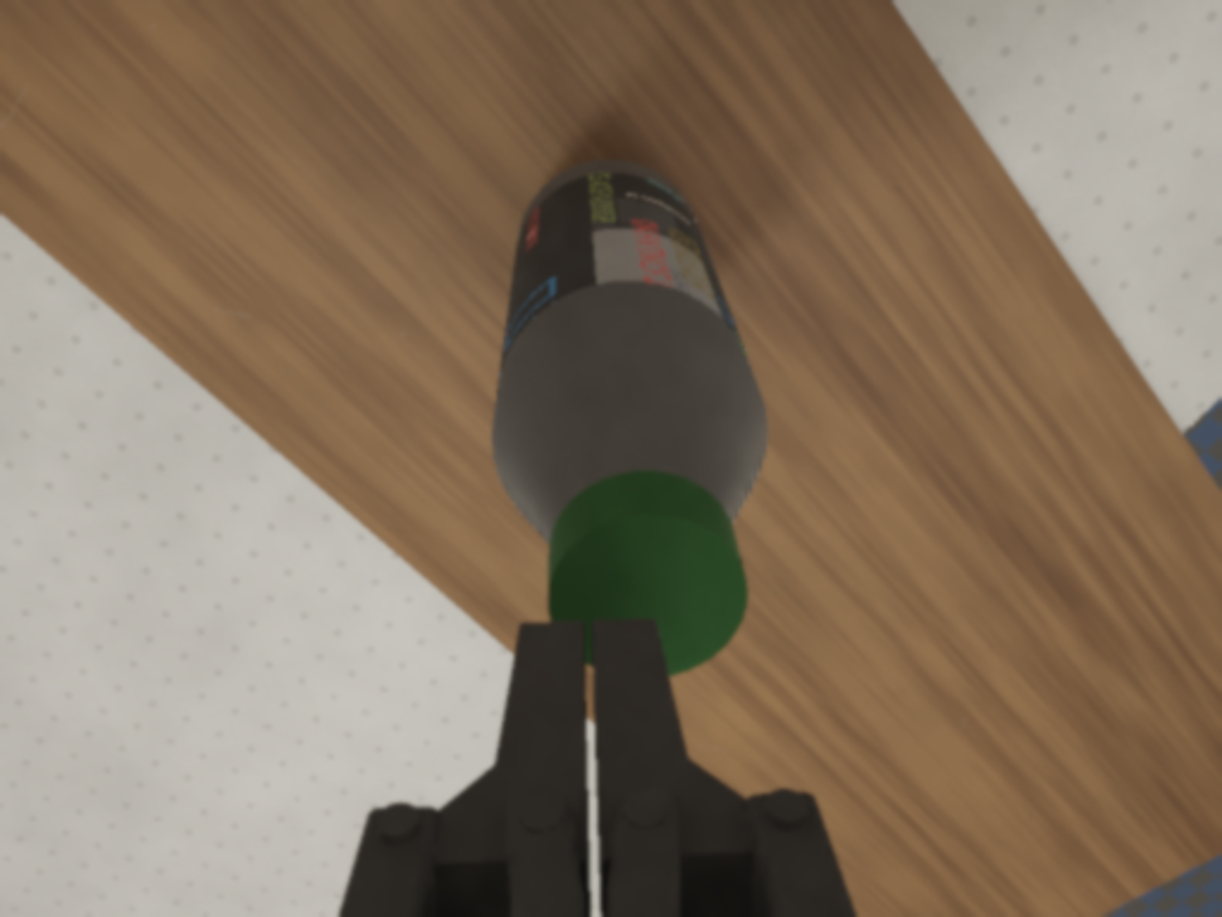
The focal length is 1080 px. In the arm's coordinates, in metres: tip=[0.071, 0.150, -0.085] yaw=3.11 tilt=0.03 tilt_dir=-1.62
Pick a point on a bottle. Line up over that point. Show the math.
Bottle: pixel (628, 409)
Going straight down, the gripper lands at: (588, 633)
Gap right in the picture ≈ 0.008 m
Gap up in the picture ≈ 0.023 m
Picture right, in the arm's axes = (cos(yaw), sin(yaw)) = (cos(3.11), sin(3.11)) = (-1.000, 0.032)
Picture up, in the arm's axes = (-sin(yaw), cos(yaw)) = (-0.032, -1.000)
Move = gap right · picture right + gap up · picture up = 0.008 · (-1.000, 0.032) + 0.023 · (-0.032, -1.000) = (-0.009, -0.023) m
Target = tip + move = (0.071, 0.150) + (-0.009, -0.023) = (0.062, 0.127) m
Length of the move = √((-0.009)² + (-0.023)²) = 0.025 m
Lined up before moving (within 0.02 m)? 0.025 ≥ 0.02, so no
